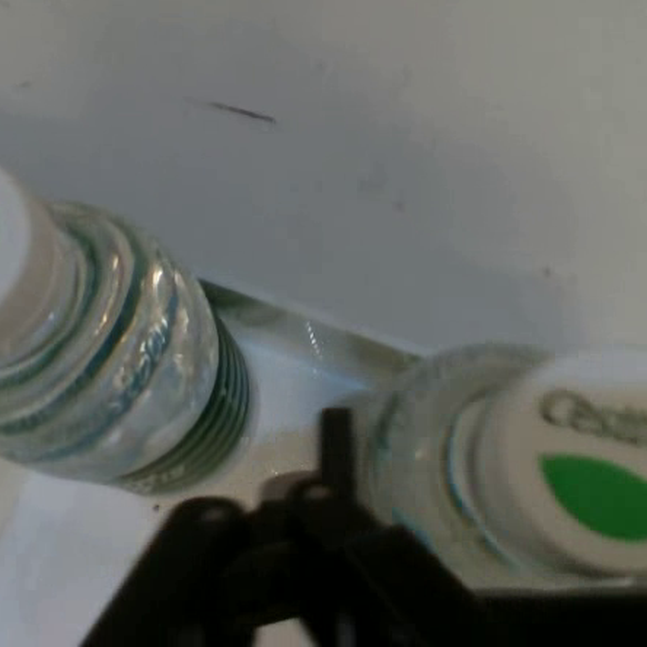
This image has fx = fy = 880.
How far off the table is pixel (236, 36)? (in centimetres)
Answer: approx. 0.0 cm
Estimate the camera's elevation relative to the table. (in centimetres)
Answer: approx. 31.5 cm
